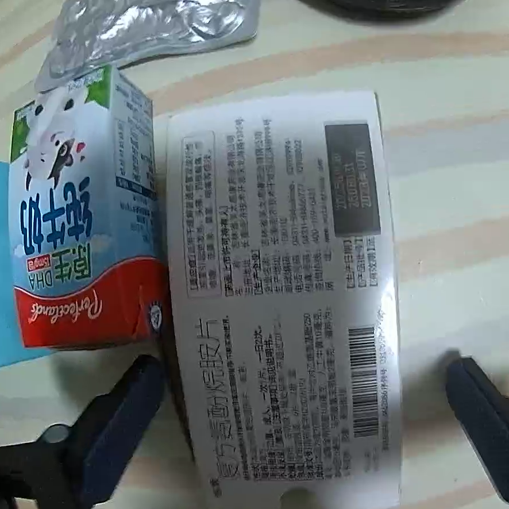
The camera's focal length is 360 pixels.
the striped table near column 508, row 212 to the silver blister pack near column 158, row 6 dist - 17.0cm.
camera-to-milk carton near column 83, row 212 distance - 8.6cm.
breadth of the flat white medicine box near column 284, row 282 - 7.4cm.
